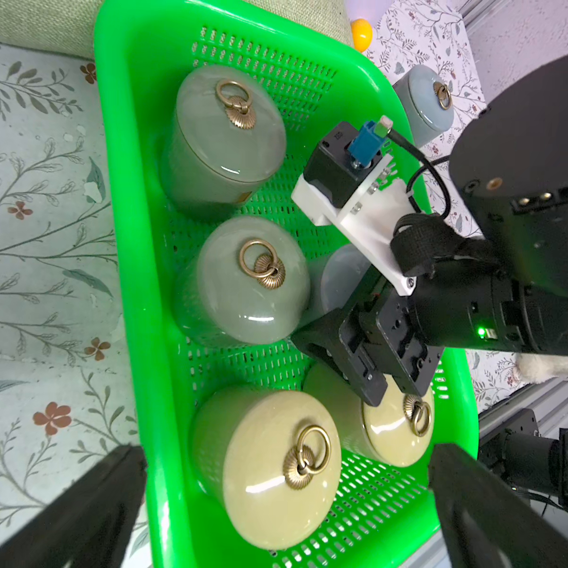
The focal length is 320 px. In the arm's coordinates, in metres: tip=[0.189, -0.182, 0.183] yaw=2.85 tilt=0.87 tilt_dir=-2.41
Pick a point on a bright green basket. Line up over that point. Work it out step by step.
Bright green basket: at (158, 38)
Where the gripper would land: (175, 405)
Gap right in the picture ≈ -0.044 m
Gap up in the picture ≈ 0.221 m
Picture right, in the arm's axes = (cos(yaw), sin(yaw)) = (cos(2.85), sin(2.85)) = (-0.958, 0.287)
Picture up, in the arm's axes = (-sin(yaw), cos(yaw)) = (-0.287, -0.958)
Move = gap right * picture right + gap up * picture up = -0.044 * (-0.958, 0.287) + 0.221 * (-0.287, -0.958) = (-0.021, -0.224) m
New position = tip + move = (0.189, -0.182) + (-0.021, -0.224) = (0.168, -0.406) m
Length of the move = sqrt((-0.021)^2 + (-0.224)^2) = 0.225 m
Lined up to begin with (within 0.02 m)? 0.225 >= 0.02, so no
